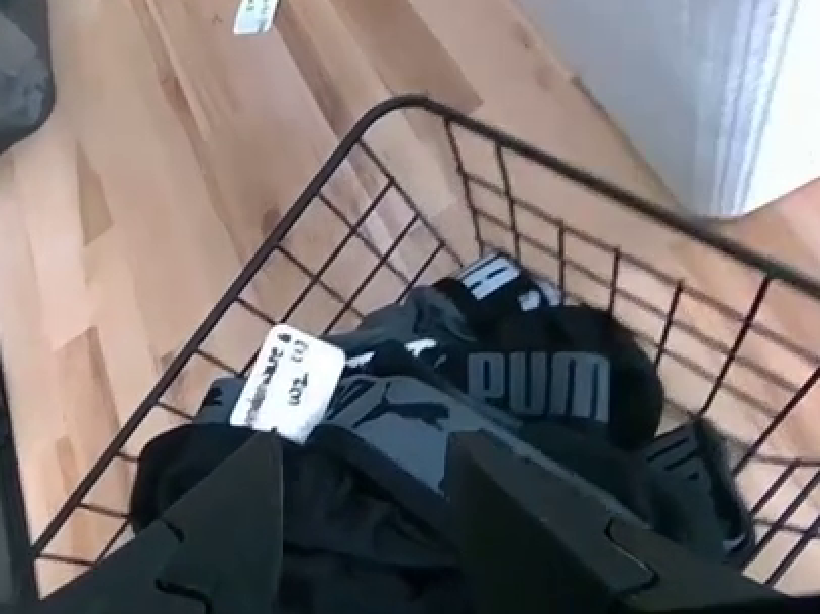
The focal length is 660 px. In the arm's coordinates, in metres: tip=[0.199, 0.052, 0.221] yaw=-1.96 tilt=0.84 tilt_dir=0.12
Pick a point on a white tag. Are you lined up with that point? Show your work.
White tag: at (291, 382)
Going straight down, the gripper lands at: (577, 534)
Offset right in the image ≈ -0.092 m
Offset up in the image ≈ 0.058 m
Image right, in the arm's axes = (cos(yaw), sin(yaw)) = (cos(-1.96), sin(-1.96)) = (-0.379, -0.925)
Image up, in the arm's axes = (-sin(yaw), cos(yaw)) = (0.925, -0.379)
Move = offset right × image right + offset up × image up = -0.092 × (-0.379, -0.925) + 0.058 × (0.925, -0.379) = (0.089, 0.063) m
New position = tip + move = (0.199, 0.052) + (0.089, 0.063) = (0.288, 0.115) m
Length of the move = √(0.089² + 0.063²) = 0.109 m
Lined up (within 0.02 m)? 0.109 ≥ 0.02, so no
